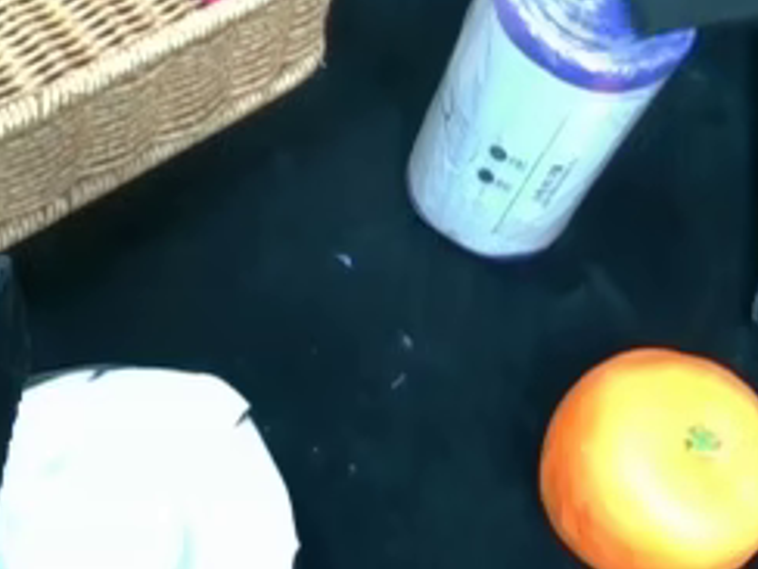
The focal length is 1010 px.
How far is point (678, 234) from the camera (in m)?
0.393
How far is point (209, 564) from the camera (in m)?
0.280
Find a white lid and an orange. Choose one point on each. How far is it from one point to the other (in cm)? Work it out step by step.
White lid: pixel (141, 542), depth ≈ 28.0 cm
Orange: pixel (666, 480), depth ≈ 29.5 cm
Offset across the image ≈ 15.3 cm
Depth offset = 29.5 − 28.0 = 1.5 cm
Total distance = √(offset across the image² + depth offset²) = √(15.3² + 1.5²) = 15.4 cm
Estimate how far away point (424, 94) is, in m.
0.403
